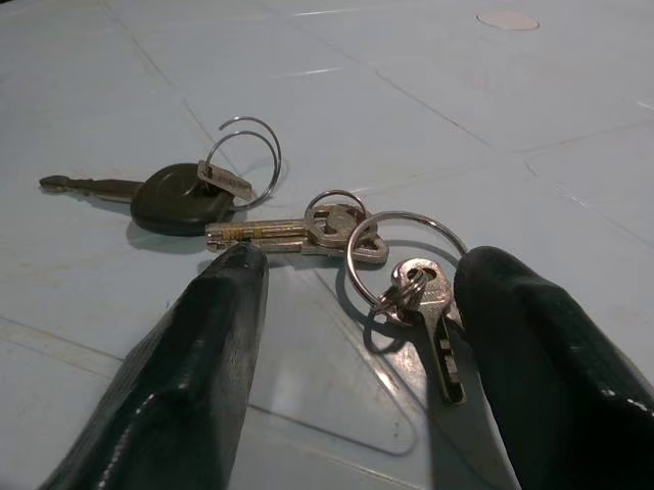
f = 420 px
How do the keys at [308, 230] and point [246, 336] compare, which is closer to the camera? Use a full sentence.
Of the keys at [308, 230] and point [246, 336], the shallower in depth is point [246, 336].
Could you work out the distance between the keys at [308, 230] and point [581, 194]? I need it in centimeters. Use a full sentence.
A string stretched from the keys at [308, 230] to point [581, 194] would measure 10.5 cm.
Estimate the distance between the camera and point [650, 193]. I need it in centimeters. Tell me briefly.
The z-distance from the camera to point [650, 193] is 15.4 cm.
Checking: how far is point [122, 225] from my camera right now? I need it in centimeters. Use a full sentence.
From the viewpoint of this photo, point [122, 225] is 13.0 cm away.
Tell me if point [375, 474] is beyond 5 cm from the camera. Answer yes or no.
Yes
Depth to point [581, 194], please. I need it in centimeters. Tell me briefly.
Point [581, 194] appears at a camera distance of 15.2 cm.
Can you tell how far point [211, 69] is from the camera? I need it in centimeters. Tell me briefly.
The camera's distance to point [211, 69] comes out to 22.0 cm.
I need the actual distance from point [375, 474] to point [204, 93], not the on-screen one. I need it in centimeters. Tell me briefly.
The 3D distance between point [375, 474] and point [204, 93] comes to 17.8 cm.
